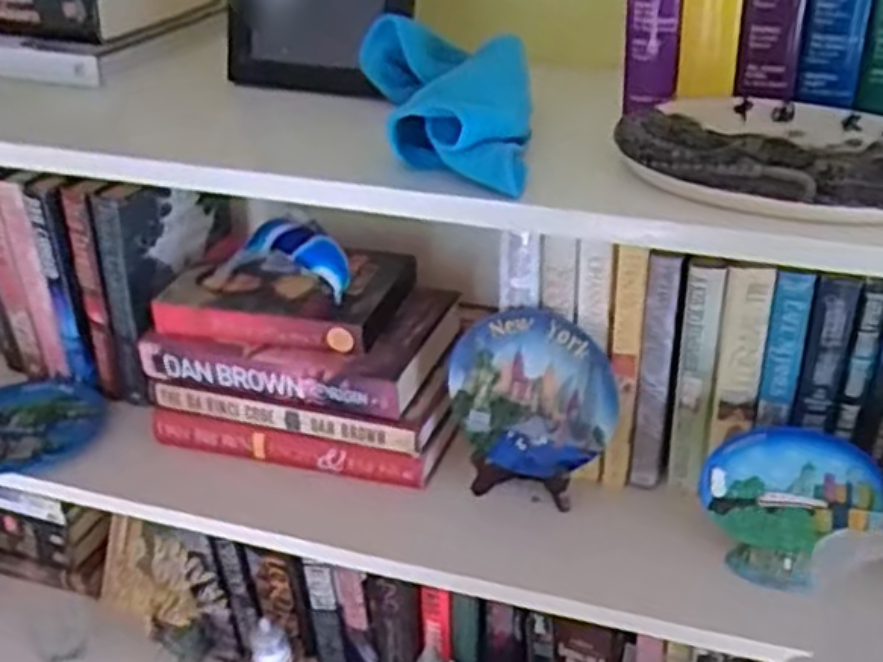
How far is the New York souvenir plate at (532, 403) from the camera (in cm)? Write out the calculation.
Opposite edges: (532, 306), (532, 478)
Actual size: about 14.0 cm
Apparent size = 478 - 306 = 172 px
Focal length: about 960 px
Depth = focal length * actual size / apparent size = 960 * 14.0 / 172 = 78.1 cm
